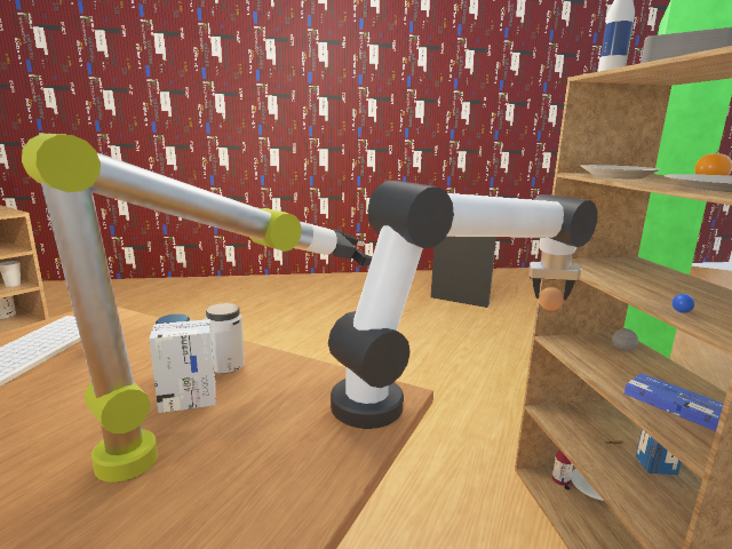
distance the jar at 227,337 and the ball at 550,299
0.748m
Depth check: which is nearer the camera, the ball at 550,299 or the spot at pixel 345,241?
The spot at pixel 345,241
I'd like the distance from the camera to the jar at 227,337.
0.951m
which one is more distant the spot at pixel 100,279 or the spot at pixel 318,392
The spot at pixel 318,392
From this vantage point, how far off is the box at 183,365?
0.826m
